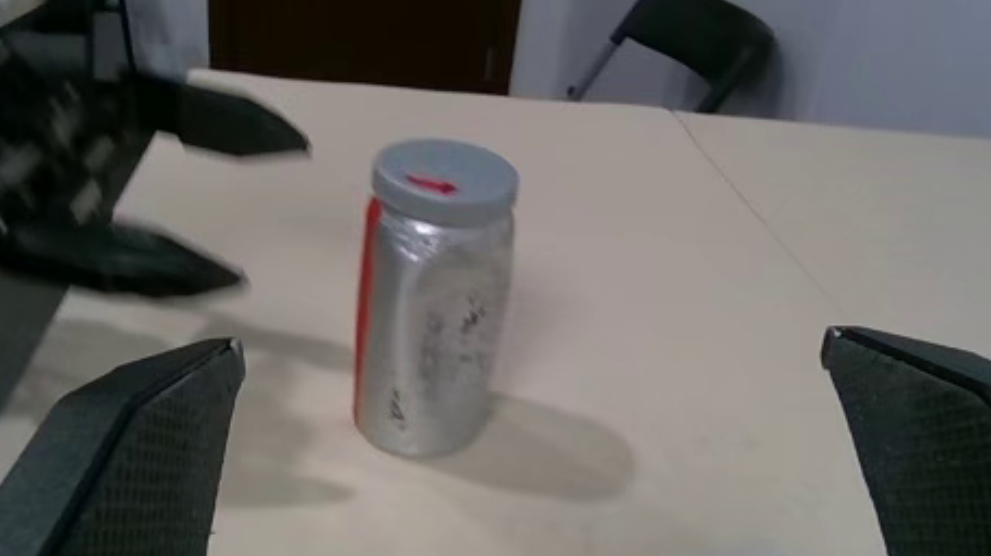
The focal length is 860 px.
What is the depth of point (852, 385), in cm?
9.7
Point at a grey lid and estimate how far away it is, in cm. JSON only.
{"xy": [435, 179], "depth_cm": 28.2}
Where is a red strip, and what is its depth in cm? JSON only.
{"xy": [372, 209], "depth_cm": 28.4}
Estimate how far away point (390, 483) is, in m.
0.313
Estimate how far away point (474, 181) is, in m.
0.286
